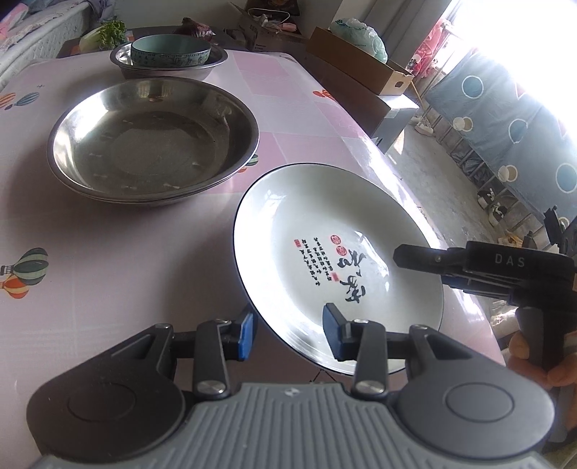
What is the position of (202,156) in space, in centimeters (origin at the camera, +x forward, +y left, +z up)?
(23.5, 8.4, 8.5)

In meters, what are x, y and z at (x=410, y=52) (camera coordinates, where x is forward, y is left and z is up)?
(1.045, -0.635, 1.034)

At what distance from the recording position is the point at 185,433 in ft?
0.141

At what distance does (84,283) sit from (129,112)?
0.631 feet

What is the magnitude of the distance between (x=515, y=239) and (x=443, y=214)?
866 mm

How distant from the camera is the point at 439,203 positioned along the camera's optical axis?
4.649ft

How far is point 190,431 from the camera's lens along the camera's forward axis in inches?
1.73

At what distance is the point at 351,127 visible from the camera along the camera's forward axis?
0.386 m

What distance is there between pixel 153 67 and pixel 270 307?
31.0cm

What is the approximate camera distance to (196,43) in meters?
0.292

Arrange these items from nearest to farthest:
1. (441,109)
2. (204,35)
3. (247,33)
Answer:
(204,35) < (247,33) < (441,109)

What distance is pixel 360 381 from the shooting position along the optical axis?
6.3 cm

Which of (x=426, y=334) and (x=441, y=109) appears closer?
(x=426, y=334)

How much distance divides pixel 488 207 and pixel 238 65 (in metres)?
2.081

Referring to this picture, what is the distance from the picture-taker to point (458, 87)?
5.453 ft

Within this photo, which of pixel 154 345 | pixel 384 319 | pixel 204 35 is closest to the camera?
pixel 154 345

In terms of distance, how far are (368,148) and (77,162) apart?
0.360 metres

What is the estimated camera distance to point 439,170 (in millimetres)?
1697

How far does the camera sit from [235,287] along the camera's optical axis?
0.601ft

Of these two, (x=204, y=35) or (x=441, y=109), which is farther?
(x=441, y=109)

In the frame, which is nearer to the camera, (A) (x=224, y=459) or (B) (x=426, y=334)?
(A) (x=224, y=459)

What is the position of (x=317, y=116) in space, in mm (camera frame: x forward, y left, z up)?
(366, -39, 193)

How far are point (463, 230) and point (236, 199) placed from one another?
5.178 ft
